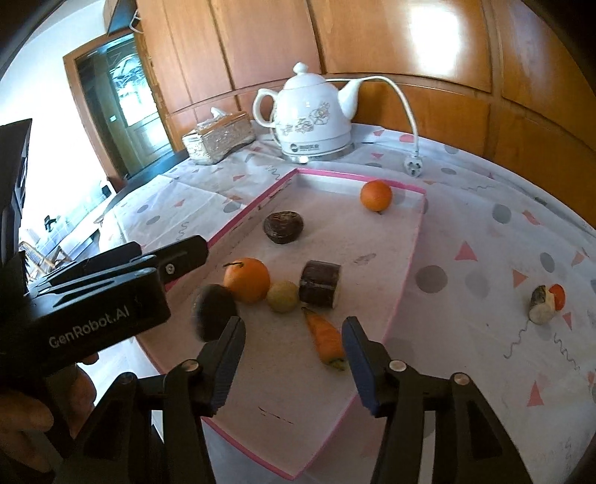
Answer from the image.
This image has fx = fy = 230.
- To pass between the dark round fruit at (282,227) and the round red-orange fruit at (375,194) without going around either, which side of the round red-orange fruit at (375,194) should the fingers skim past, left or right?
= left
- Trimming the image from the top edge downward, which of the white kettle or the round red-orange fruit at (375,194) stays visible longer?
= the round red-orange fruit
- Which side of the dark round fruit at (282,227), right or left from the camera's view, can a gripper come in from sideways with no risk of bumping the round red-orange fruit at (375,194)?
= left
- Moving your eyes upward from the bottom of the picture, which do you hit first: the white kettle or the round red-orange fruit at (375,194)?
= the round red-orange fruit
